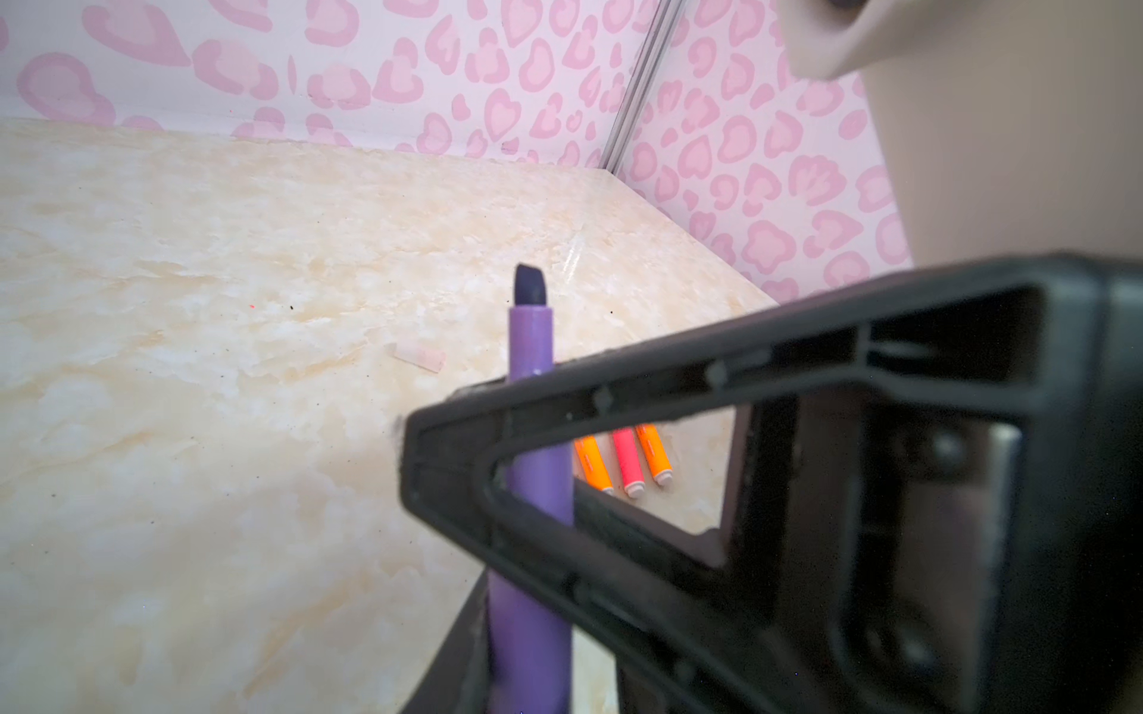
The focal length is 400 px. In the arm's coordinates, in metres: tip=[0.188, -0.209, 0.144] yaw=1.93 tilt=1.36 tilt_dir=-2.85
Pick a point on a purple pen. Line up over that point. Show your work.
Purple pen: pixel (530, 633)
Spot straight below the gripper: (553, 587)
Gap right in the image ≈ -0.010 m
Gap up in the image ≈ -0.015 m
Image right, in the arm's axes = (cos(yaw), sin(yaw)) = (cos(1.93), sin(1.93)) = (-0.352, 0.936)
Image up, in the arm's axes = (-sin(yaw), cos(yaw)) = (-0.936, -0.352)
Move = gap right · image right + gap up · image up = -0.010 · (-0.352, 0.936) + (-0.015) · (-0.936, -0.352) = (0.018, -0.004) m
Goal = tip + move = (0.188, -0.209) + (0.018, -0.004) = (0.206, -0.213) m
Length of the move = √(0.018² + (-0.004)²) = 0.018 m
Lined up already (within 0.02 m)? 0.018 < 0.02, so yes
